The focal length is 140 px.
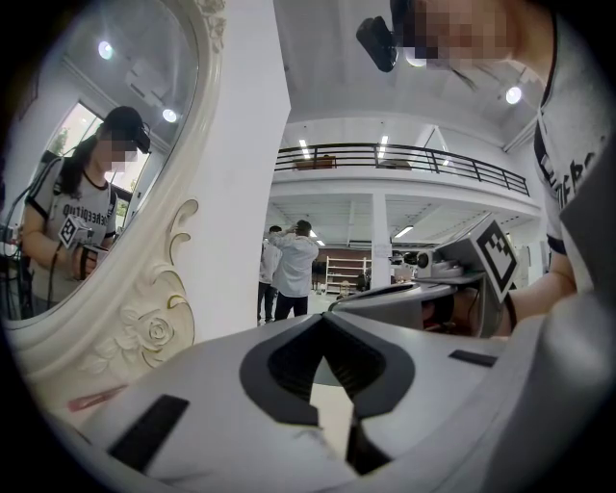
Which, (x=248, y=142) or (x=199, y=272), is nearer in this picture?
(x=199, y=272)

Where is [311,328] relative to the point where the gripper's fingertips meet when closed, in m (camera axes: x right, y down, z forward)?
(-0.011, 0.003, -0.023)

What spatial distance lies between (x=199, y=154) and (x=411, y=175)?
3774 millimetres

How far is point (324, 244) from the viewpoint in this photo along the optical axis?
4.934m

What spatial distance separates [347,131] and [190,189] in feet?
12.165

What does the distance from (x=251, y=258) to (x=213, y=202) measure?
0.233m

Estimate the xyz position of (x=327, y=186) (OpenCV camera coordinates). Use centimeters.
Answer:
(25.8, -123.1, 301.5)

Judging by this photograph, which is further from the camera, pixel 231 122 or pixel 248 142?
pixel 248 142

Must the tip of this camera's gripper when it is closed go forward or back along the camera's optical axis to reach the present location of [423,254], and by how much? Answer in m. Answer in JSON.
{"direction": "forward", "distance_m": 0.037}

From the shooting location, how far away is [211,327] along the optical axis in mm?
273

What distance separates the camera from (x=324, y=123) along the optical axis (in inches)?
105.91

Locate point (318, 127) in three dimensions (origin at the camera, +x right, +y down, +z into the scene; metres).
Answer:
(0.051, -2.631, 2.788)

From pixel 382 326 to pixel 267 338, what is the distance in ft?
0.217

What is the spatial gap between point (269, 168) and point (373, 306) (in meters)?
0.649

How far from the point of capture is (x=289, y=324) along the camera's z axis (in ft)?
0.275

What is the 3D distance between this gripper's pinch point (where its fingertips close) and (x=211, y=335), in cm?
34.8

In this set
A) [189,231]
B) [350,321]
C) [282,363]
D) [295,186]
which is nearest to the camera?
[282,363]

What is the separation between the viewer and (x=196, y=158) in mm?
202

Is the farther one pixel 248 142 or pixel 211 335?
pixel 248 142

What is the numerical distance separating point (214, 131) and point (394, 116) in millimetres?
3596

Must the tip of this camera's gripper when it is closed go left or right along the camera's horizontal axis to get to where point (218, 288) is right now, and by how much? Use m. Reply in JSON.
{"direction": "left", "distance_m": 0.250}

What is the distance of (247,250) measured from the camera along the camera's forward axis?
17.62 inches

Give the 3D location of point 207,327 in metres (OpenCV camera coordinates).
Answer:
(-0.251, 0.197, 0.261)

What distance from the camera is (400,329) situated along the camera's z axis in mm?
68

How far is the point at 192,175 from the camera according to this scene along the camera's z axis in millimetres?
205

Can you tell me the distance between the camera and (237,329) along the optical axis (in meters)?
0.367

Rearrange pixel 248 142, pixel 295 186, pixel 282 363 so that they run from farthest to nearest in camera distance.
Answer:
pixel 295 186
pixel 248 142
pixel 282 363
